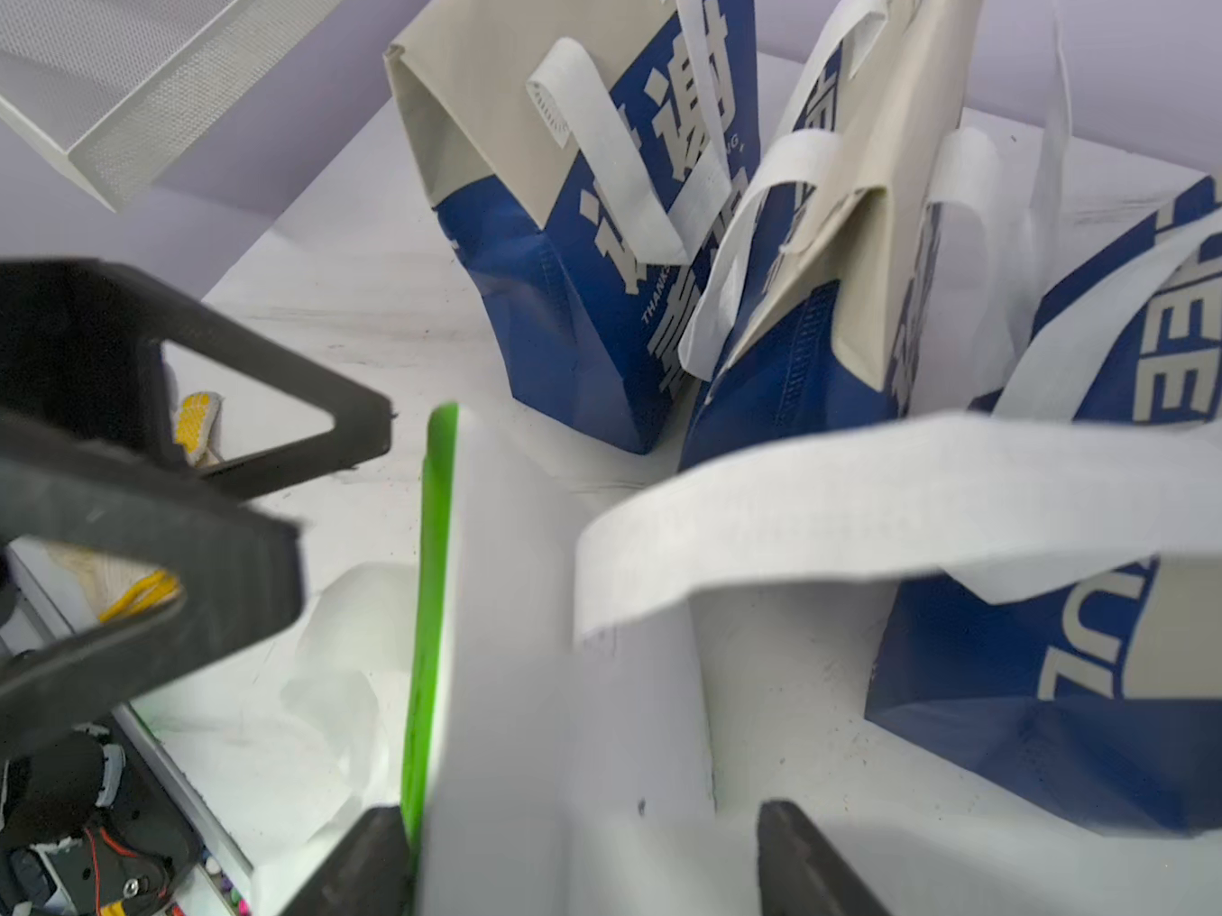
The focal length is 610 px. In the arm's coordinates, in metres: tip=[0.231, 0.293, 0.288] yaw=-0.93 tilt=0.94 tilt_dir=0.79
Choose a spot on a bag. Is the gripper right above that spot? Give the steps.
Bag: at (586, 160)
Where the gripper would land: (673, 825)
Offset right in the image ≈ -0.012 m
Offset up in the image ≈ 0.243 m
Image right, in the arm's axes = (cos(yaw), sin(yaw)) = (cos(-0.93), sin(-0.93)) = (0.598, -0.802)
Image up, in the arm's axes = (-sin(yaw), cos(yaw)) = (0.802, 0.598)
Move = offset right × image right + offset up × image up = -0.012 × (0.598, -0.802) + 0.243 × (0.802, 0.598) = (0.188, 0.155) m
New position = tip + move = (0.231, 0.293) + (0.188, 0.155) = (0.419, 0.448) m
Length of the move = √(0.188² + 0.155²) = 0.244 m
Lined up (within 0.02 m)? 0.244 ≥ 0.02, so no
